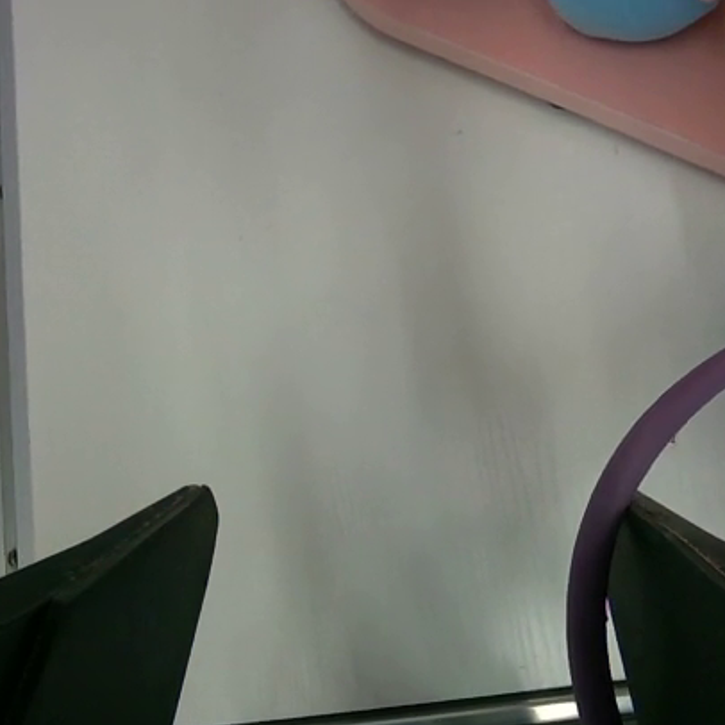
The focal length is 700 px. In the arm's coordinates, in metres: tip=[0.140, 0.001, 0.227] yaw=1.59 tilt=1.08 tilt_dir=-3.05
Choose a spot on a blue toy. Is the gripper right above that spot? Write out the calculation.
Blue toy: at (615, 11)
Going straight down, the gripper lands at: (460, 534)
Error right in the picture ≈ 0.082 m
Error up in the picture ≈ 0.245 m
Picture right, in the arm's axes = (cos(yaw), sin(yaw)) = (cos(1.59), sin(1.59)) = (-0.019, 1.000)
Picture up, in the arm's axes = (-sin(yaw), cos(yaw)) = (-1.000, -0.019)
Move = error right × picture right + error up × picture up = 0.082 × (-0.019, 1.000) + 0.245 × (-1.000, -0.019) = (-0.247, 0.077) m
Goal = tip + move = (0.140, 0.001) + (-0.247, 0.077) = (-0.107, 0.078) m
Length of the move = √((-0.247)² + 0.077²) = 0.259 m
Lined up (within 0.02 m)? 0.259 ≥ 0.02, so no
